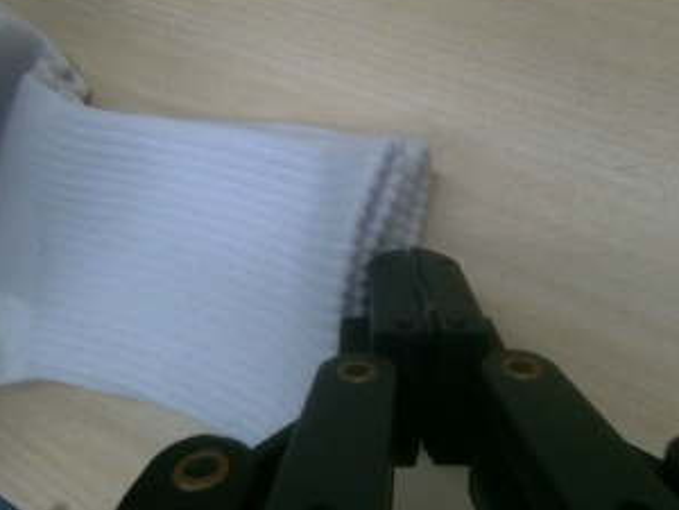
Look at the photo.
Seen from the camera, of point 578,261 and point 349,402 the further one is point 578,261.
Going straight from point 32,332 to point 349,402 covers 11.8 centimetres.
The picture puts point 675,266 at a depth of 9.8 centimetres.
Between point 229,221 and point 112,60, the one lying at greater depth is point 112,60.
When point 32,332 and point 161,146 are compared by distance to the camera, the closer is point 161,146.
A string stretched from point 229,221 to point 675,266 would measure 9.2 centimetres.
The estimated distance from point 161,146 to point 112,60 is 5.1 centimetres.
